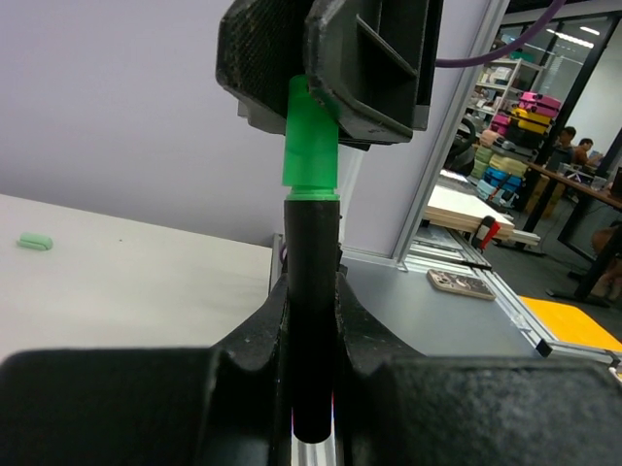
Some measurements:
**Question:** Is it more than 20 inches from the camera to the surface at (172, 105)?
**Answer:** Yes.

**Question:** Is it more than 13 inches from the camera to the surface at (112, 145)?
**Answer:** Yes.

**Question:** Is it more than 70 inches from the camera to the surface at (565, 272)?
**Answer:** Yes.

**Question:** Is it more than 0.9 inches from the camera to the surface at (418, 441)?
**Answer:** Yes.

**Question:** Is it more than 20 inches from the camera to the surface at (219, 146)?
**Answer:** Yes.

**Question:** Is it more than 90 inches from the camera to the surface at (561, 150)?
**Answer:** Yes.

